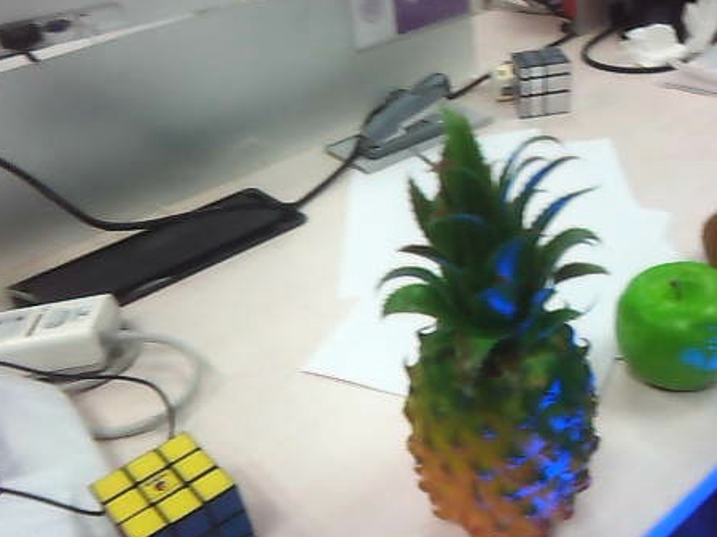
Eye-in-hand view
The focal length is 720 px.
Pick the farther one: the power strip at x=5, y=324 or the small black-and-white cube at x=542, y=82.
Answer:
The small black-and-white cube
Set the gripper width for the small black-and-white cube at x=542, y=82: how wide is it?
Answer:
0.070 m
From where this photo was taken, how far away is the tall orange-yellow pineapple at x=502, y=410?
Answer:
0.330 m
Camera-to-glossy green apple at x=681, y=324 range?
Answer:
0.436 m
